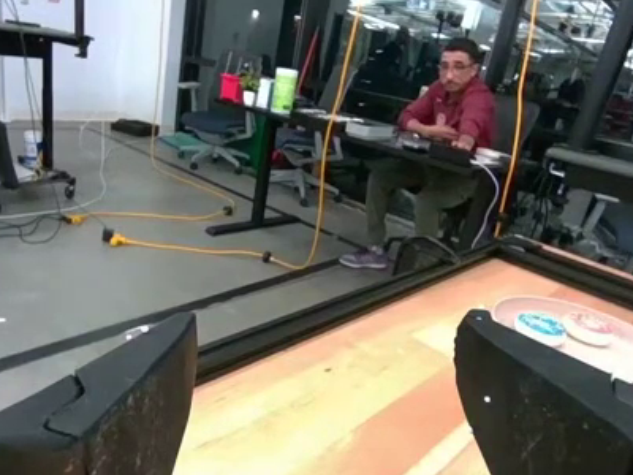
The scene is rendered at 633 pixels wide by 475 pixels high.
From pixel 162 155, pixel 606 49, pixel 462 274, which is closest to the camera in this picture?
pixel 462 274

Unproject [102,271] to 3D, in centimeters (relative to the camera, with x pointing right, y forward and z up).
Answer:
(-93.4, 216.1, -14.8)

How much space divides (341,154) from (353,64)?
1361 mm

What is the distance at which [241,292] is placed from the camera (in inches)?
87.42

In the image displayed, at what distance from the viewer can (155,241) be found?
8.386 ft

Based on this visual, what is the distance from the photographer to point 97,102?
386.4cm

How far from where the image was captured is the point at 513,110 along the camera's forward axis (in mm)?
2304

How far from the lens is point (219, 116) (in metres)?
3.609

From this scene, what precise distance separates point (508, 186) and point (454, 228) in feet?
1.016

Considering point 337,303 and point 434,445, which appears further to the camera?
point 337,303

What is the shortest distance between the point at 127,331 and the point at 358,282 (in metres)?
1.175

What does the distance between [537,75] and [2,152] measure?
300.9 cm

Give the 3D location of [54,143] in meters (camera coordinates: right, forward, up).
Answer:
(-1.925, 3.636, 0.692)

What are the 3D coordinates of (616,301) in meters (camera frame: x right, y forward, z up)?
(0.406, 0.720, -0.088)

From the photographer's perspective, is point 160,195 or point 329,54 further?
point 329,54

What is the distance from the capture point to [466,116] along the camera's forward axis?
7.133 feet

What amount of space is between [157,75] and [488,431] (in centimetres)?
442.7

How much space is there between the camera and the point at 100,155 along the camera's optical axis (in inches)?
147.12

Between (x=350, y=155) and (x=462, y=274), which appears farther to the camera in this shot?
(x=350, y=155)

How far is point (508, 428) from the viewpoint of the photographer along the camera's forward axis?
86 mm

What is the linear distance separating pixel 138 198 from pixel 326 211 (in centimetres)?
123.8

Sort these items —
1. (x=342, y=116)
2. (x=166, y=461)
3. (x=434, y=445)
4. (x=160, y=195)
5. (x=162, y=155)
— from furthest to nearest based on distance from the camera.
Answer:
(x=162, y=155), (x=160, y=195), (x=342, y=116), (x=434, y=445), (x=166, y=461)

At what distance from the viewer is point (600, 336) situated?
576 millimetres
